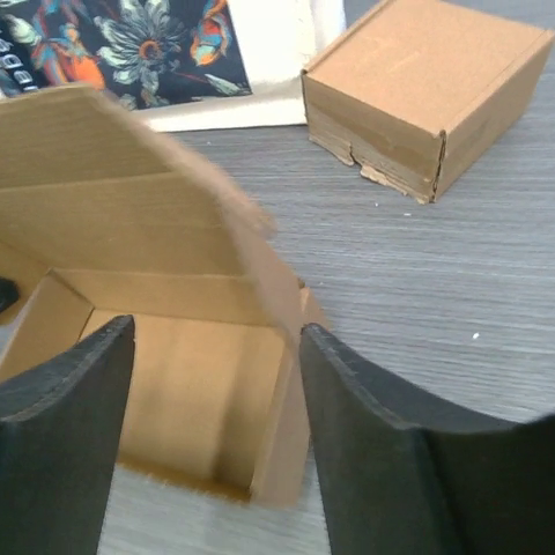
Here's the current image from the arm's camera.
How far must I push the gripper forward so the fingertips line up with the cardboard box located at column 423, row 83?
approximately 0.183 meters
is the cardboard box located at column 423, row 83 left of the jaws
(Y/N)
N
